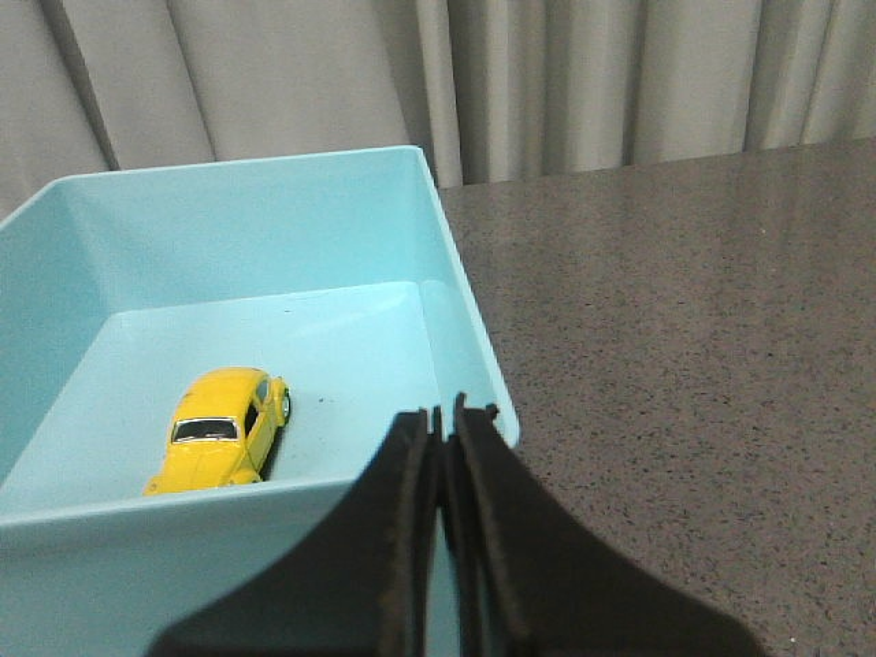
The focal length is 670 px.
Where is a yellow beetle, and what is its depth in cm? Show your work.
Location: (229, 416)
Endpoints: (173, 420), (266, 457)
Size in pixels = √((266 - 173)² + (457 - 420)²) = 100 px
Physical size ≈ 4.5 cm
Distance = focal length · physical size / size in pixels = 670 · 4.5 / 100 = 30.1 cm
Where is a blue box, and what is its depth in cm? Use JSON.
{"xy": [308, 267], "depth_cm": 48.0}
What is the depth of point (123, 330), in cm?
45.5
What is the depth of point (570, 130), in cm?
69.1
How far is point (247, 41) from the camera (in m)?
0.59
